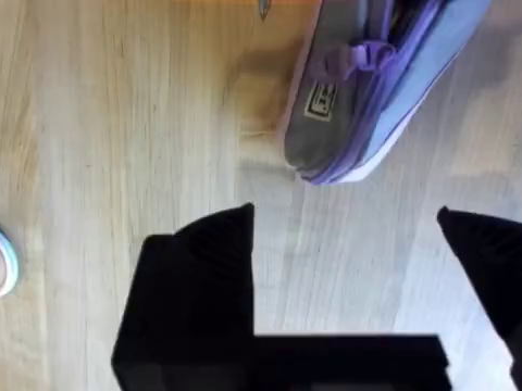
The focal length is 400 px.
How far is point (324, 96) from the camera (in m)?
0.212
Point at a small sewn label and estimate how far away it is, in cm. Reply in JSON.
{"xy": [322, 96], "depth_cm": 21.2}
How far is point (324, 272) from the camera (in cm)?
31.2
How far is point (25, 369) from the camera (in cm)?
42.6
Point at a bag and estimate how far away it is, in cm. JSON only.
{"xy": [383, 47], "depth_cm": 18.0}
